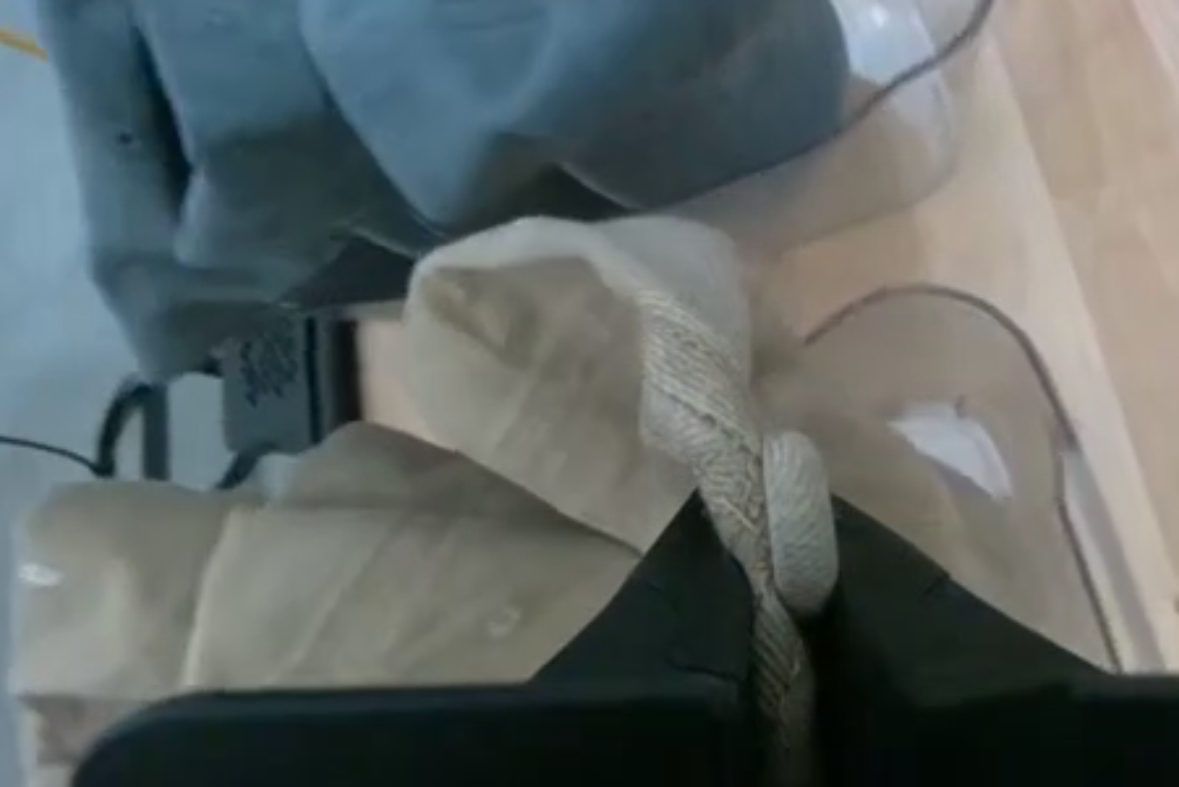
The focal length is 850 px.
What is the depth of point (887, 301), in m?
0.311
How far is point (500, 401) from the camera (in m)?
0.150
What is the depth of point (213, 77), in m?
0.186
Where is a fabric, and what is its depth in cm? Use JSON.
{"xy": [369, 50], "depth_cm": 17.6}
